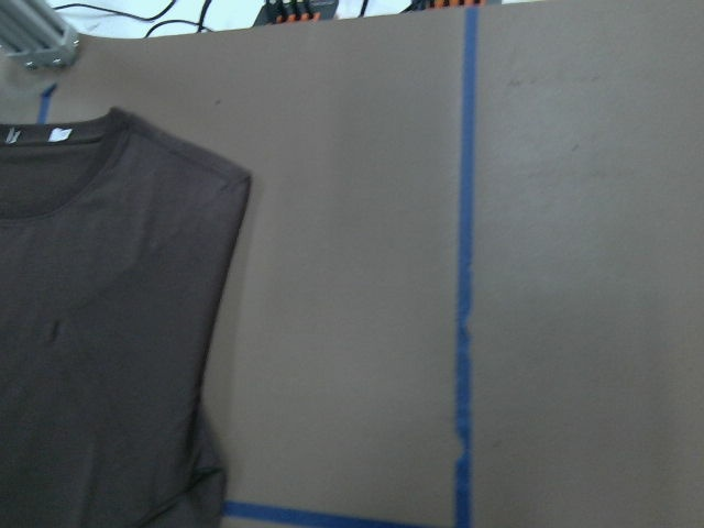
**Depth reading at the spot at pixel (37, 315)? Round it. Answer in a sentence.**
It's about 42 cm away.

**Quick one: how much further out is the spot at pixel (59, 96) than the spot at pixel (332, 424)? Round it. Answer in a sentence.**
The spot at pixel (59, 96) sits 15 cm further back.

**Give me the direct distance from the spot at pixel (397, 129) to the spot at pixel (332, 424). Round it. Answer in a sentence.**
They're about 23 cm apart.

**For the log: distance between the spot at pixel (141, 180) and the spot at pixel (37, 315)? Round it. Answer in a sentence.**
My estimate is 14 cm.

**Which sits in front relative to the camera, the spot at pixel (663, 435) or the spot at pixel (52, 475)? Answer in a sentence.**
It's the spot at pixel (663, 435).

